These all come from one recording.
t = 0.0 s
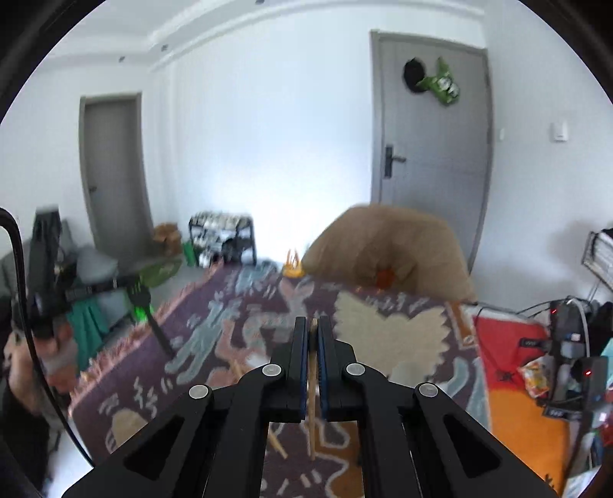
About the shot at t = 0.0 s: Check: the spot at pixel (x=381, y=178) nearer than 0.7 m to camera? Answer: no
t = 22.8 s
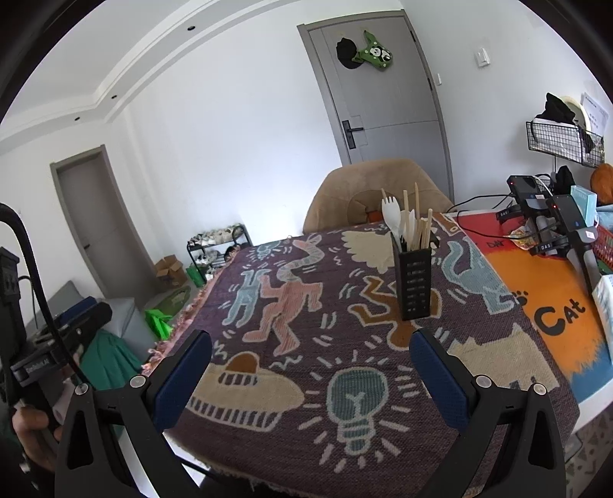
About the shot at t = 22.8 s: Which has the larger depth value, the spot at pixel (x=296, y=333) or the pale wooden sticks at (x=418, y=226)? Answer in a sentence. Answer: The spot at pixel (x=296, y=333) is further away.
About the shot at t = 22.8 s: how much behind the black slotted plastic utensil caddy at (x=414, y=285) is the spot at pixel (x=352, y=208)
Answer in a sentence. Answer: The gap is 0.556 m.
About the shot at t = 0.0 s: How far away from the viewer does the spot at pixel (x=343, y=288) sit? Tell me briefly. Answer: Maybe 0.587 m.
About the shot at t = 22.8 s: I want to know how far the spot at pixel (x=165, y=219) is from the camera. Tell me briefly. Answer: Maybe 2.277 m.
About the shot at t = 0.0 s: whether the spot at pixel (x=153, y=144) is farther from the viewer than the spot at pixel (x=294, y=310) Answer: yes
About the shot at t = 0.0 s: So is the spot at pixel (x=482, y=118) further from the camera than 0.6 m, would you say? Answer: yes
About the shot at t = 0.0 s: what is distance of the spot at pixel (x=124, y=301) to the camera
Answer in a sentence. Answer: I'd estimate 1.298 m.
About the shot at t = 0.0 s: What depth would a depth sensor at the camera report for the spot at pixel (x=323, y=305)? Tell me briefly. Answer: Depth: 0.527 m.
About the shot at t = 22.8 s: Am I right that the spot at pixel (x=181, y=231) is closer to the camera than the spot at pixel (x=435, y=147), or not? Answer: no
